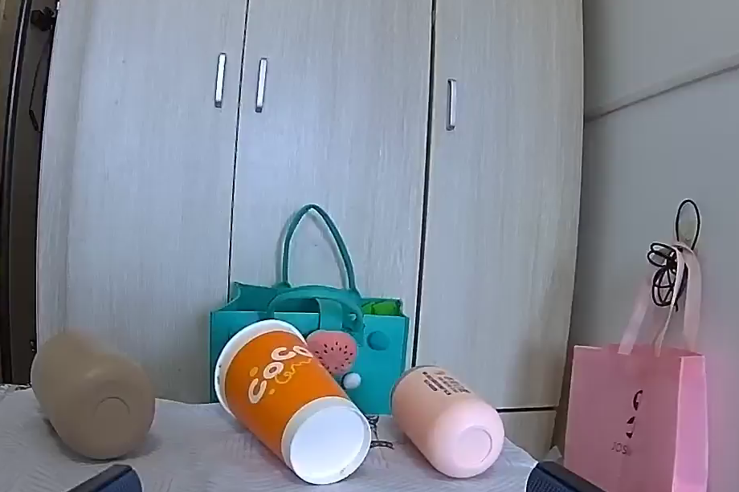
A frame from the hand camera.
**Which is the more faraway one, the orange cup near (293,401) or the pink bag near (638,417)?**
Looks like the pink bag.

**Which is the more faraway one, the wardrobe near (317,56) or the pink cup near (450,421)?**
Looks like the wardrobe.

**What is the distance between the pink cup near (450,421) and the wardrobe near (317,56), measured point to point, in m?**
They're about 0.839 meters apart.

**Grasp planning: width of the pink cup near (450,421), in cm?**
About 5.8 centimeters.

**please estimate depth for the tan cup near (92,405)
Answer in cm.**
Depth: 37.5 centimeters.

